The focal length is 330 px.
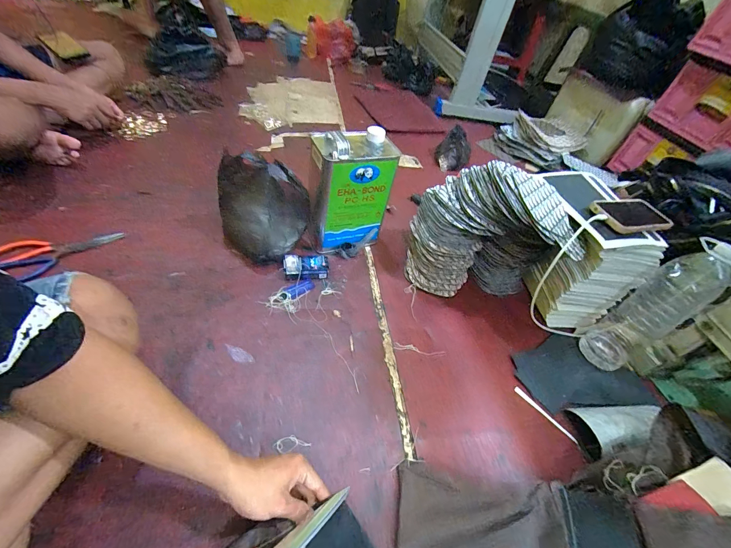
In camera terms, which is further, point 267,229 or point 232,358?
point 267,229

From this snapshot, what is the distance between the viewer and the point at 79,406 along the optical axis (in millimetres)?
305

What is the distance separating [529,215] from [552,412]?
36.8 cm

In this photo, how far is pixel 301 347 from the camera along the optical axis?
2.043ft

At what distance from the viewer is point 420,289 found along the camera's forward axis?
76.1cm

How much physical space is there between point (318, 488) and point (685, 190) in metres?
1.101

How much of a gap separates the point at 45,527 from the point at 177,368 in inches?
8.95

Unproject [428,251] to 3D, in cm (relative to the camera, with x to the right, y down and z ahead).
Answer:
(14.0, -4.9, 72.6)

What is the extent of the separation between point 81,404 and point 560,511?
1.977ft

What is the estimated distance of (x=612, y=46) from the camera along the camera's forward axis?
4.699 ft

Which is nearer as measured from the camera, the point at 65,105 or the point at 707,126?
the point at 65,105

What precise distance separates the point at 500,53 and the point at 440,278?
2351 mm

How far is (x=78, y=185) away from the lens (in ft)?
2.878

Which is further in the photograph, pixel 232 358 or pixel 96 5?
pixel 96 5

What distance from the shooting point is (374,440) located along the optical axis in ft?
1.719

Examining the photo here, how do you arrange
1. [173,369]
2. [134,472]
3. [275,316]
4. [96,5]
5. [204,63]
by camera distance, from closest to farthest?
[134,472] < [173,369] < [275,316] < [204,63] < [96,5]

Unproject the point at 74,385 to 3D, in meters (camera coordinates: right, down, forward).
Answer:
(-0.266, 0.102, 0.300)

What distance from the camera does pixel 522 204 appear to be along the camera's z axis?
23.19 inches

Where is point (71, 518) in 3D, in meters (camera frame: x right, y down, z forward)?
(-0.364, 0.304, 0.408)

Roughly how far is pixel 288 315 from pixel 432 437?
0.346 meters

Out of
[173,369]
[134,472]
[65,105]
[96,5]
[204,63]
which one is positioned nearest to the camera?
[134,472]

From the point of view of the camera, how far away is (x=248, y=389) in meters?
0.555

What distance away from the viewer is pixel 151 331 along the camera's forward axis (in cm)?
59.2
